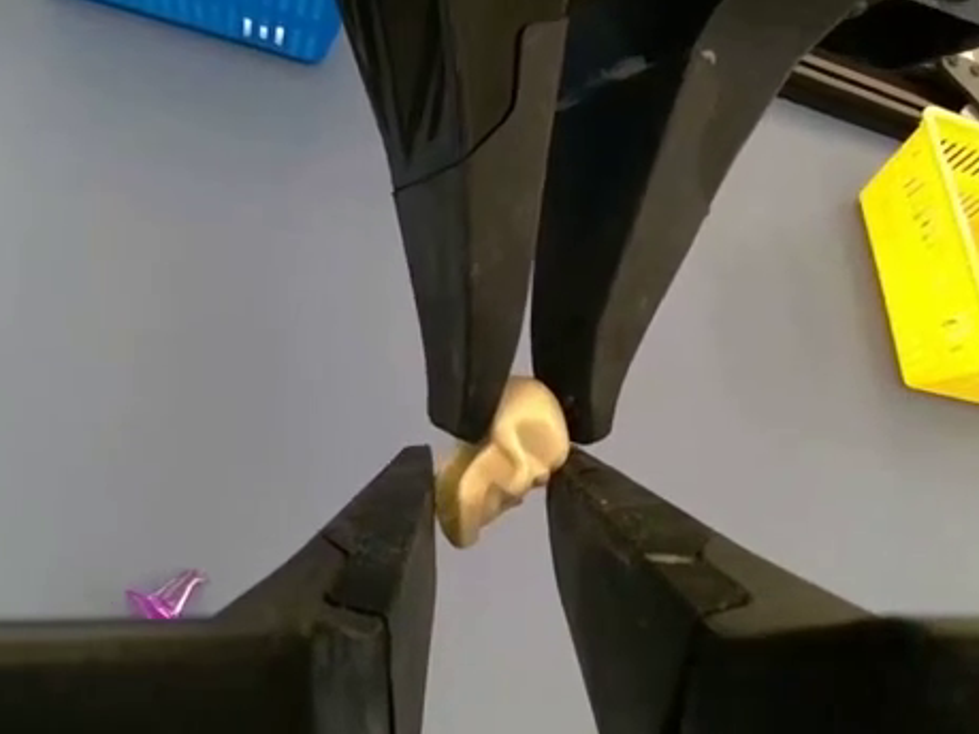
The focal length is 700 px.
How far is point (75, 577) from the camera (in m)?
0.212
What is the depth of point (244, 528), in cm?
23.2
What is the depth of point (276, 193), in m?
0.291
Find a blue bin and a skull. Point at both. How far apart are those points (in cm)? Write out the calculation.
Blue bin: at (280, 20), depth ≈ 30.1 cm
Skull: at (502, 466), depth ≈ 9.3 cm
Difference in the image plane ≈ 18.1 cm
Depth difference = 30.1 - 9.3 = 20.8 cm
Straight-line distance = √(difference in the image plane² + depth difference²) = √(18.1² + 20.8²) = 27.6 cm
